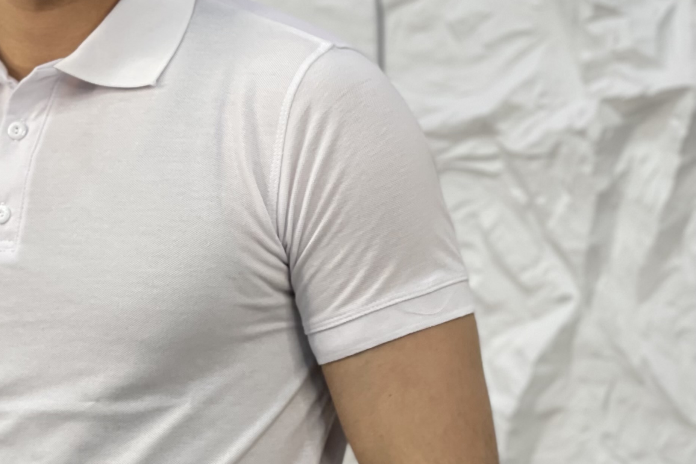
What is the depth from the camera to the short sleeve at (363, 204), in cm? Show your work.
Edge pixels: (314, 61), (398, 339)
Physical span parallel to the image plane ≈ 20.2 cm
Span in pixels = √((398 - 314)² + (339 - 61)²) = 290 px
Focal length ≈ 2800 px
Depth = focal length × physical span / span in pixels = 2800 × 20.2 / 290 = 195.0 cm
